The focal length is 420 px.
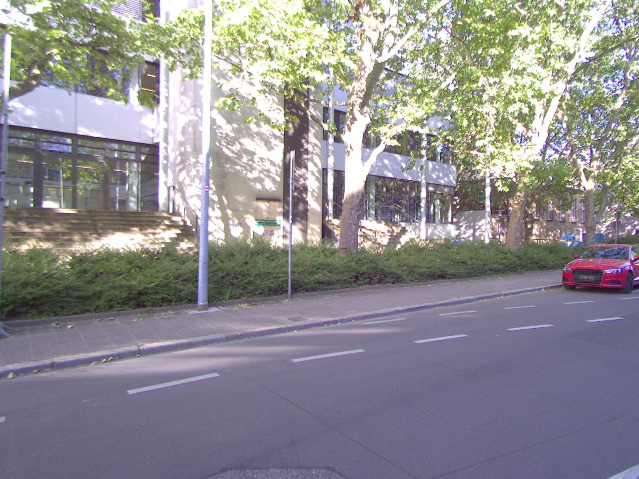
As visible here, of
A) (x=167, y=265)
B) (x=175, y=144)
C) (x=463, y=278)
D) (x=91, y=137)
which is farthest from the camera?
(x=91, y=137)

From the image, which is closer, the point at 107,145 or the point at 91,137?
the point at 91,137

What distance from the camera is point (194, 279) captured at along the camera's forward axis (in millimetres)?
8708

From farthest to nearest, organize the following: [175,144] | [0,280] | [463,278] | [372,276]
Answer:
1. [175,144]
2. [463,278]
3. [372,276]
4. [0,280]

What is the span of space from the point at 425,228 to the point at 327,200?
7.92 meters

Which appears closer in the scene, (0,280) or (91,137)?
(0,280)

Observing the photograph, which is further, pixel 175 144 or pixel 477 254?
pixel 175 144

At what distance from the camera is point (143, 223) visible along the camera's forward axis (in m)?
15.1

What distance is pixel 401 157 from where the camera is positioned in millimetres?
30003

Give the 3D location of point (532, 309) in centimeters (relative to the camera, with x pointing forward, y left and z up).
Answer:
(870, -460, -146)

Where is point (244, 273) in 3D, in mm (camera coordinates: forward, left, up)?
(9410, 1654, -730)

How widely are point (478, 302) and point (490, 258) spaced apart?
5.82 meters

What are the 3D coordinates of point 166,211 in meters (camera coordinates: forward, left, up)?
(16.57, 5.90, 1.05)

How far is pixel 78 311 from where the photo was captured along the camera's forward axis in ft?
24.0

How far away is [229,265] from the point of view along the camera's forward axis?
9.22 metres

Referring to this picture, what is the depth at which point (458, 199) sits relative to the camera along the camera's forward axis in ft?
142

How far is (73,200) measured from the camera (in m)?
18.5

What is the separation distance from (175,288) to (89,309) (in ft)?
4.73

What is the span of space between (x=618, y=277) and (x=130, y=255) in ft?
41.5

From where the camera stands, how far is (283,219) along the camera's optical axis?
18769mm

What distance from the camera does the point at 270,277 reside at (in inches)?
373

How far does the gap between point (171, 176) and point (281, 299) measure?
1058 centimetres

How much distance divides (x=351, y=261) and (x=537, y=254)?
32.0ft
